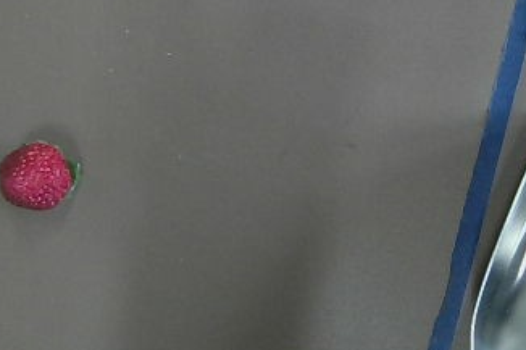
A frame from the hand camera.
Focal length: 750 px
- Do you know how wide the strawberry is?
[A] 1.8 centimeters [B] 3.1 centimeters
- [B] 3.1 centimeters
